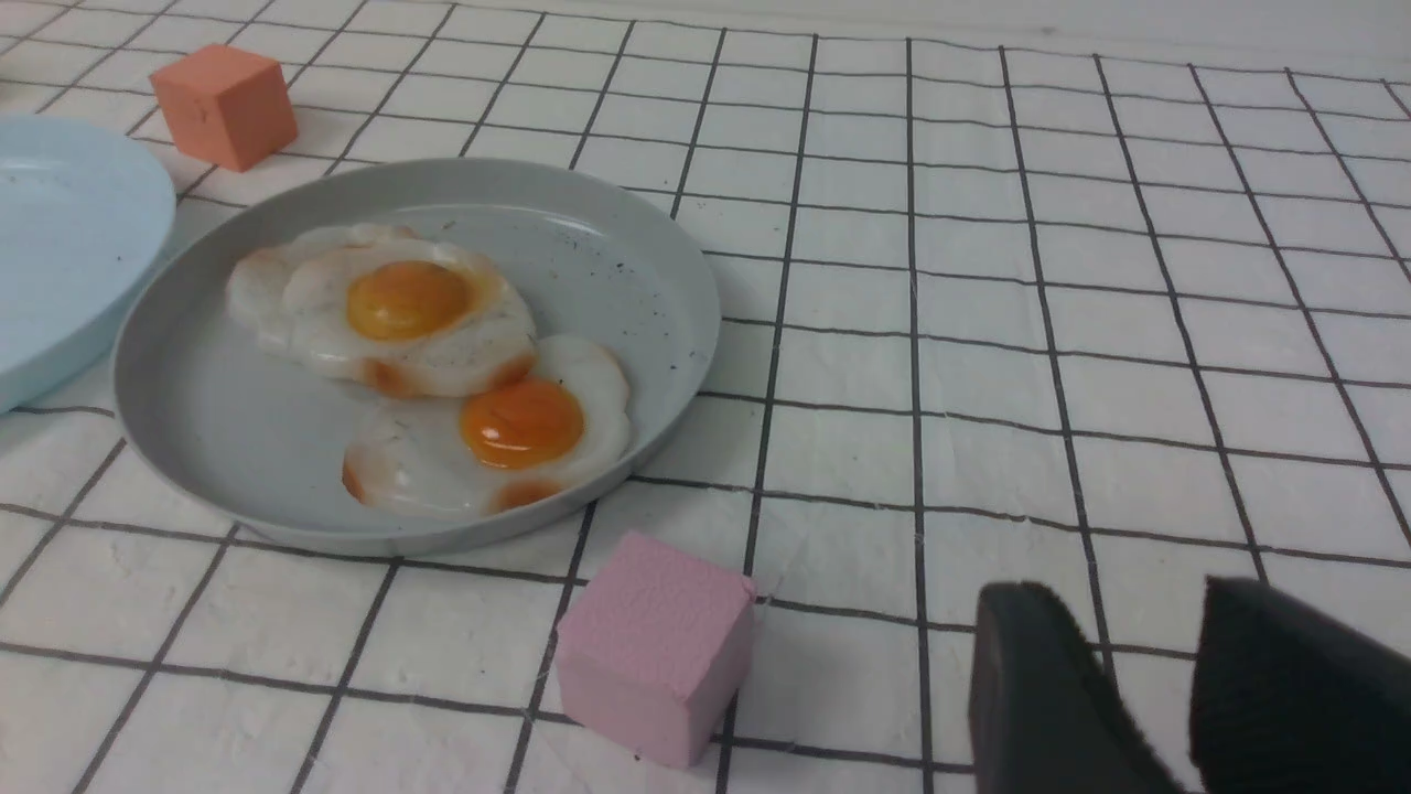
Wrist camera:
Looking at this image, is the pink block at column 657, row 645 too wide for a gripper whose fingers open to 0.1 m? nope
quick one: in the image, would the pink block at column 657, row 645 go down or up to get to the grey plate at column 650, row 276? up
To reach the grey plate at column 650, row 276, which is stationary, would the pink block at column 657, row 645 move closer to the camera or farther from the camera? farther
